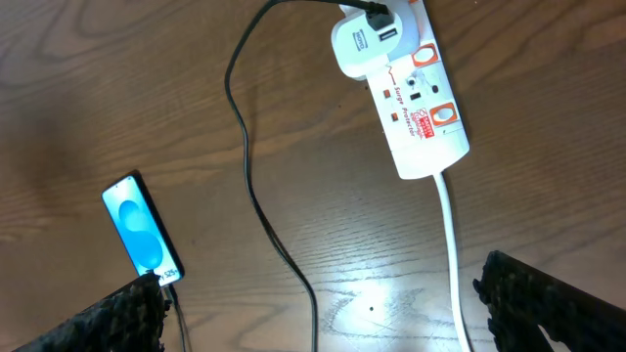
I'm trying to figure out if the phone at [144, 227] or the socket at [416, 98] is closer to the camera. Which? The socket.
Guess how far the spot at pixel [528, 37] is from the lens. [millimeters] ~266 mm.
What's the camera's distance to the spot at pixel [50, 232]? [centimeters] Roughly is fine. ~51 cm.
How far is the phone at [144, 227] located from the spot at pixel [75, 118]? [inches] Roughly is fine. ~8 in.
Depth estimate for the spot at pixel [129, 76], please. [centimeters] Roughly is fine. ~41 cm.
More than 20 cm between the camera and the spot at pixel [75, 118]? Yes.
